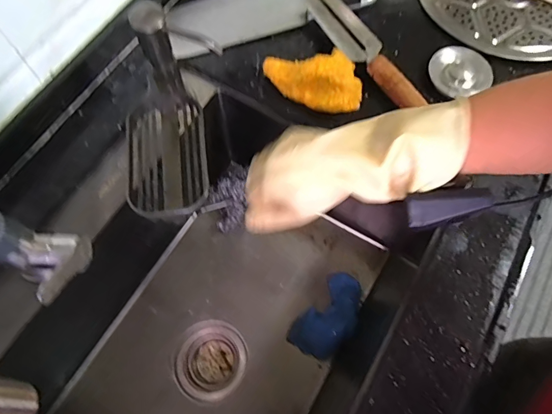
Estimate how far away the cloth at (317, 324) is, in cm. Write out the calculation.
Edges: (358, 281), (302, 352)
Actual size ~ 14.0 cm
Apparent size = sqrt((358 - 302)**2 + (352 - 281)**2) = 90 px
Focal length ~ 410 px
Depth = focal length * actual size / apparent size = 410 * 14.0 / 90 = 63.8 cm
